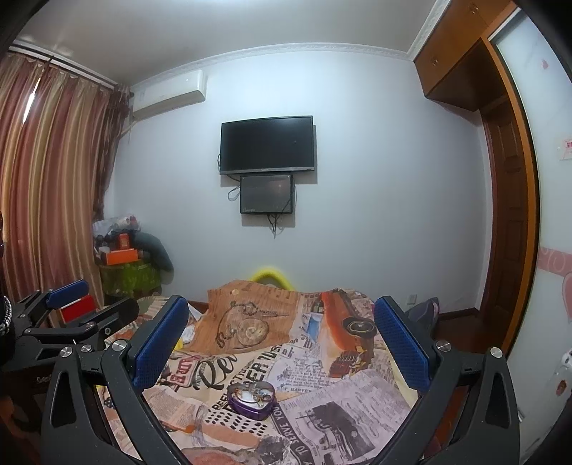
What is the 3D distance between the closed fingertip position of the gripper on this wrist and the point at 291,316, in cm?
77.0

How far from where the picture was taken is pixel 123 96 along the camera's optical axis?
1575 millimetres

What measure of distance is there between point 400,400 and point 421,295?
1.59 m

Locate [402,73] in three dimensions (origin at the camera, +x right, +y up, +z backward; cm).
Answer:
(112.4, 148.6, -136.1)

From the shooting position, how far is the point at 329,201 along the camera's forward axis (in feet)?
5.26

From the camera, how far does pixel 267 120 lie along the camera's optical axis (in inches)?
60.48

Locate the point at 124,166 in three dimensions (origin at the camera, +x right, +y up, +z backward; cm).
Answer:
(-161.5, 72.8, -182.6)

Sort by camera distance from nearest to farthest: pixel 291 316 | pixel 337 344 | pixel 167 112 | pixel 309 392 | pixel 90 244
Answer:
pixel 309 392 < pixel 337 344 < pixel 291 316 < pixel 90 244 < pixel 167 112

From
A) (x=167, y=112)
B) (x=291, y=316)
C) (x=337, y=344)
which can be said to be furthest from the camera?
(x=167, y=112)

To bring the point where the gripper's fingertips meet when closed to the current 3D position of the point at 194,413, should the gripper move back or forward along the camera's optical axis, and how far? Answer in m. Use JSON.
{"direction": "forward", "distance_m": 0.178}

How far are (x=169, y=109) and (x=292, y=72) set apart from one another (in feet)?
3.95

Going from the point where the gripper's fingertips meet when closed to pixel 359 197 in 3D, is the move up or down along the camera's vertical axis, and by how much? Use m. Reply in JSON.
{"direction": "up", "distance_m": 0.326}

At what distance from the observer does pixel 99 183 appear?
162.2 centimetres

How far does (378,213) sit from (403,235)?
27.3 cm

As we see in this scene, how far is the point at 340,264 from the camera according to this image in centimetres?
164.4

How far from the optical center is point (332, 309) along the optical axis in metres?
0.93

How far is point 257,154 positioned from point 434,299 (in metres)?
1.80

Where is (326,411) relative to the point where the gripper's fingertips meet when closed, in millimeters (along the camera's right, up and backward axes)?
(96, -317, -207)

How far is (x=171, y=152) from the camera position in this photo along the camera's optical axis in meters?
1.74

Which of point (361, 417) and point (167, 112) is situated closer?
point (361, 417)

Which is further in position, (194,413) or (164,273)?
(164,273)

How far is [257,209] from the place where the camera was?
1610mm

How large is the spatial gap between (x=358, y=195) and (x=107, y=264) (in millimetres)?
1995

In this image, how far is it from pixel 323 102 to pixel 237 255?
55.95 inches

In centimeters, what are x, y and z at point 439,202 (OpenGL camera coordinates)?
(132.7, 27.8, -146.1)

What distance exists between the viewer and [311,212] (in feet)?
5.35
